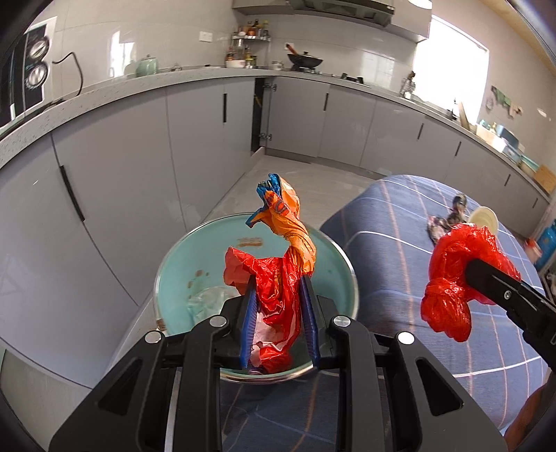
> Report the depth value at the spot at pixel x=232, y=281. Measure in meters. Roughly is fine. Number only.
0.12
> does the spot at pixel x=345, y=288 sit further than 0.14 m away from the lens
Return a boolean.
true
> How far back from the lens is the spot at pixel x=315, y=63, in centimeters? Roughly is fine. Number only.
142
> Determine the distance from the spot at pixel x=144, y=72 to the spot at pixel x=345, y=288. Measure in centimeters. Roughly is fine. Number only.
129
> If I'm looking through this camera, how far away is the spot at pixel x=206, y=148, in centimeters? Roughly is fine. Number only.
86
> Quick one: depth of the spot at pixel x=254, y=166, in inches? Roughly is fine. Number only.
65
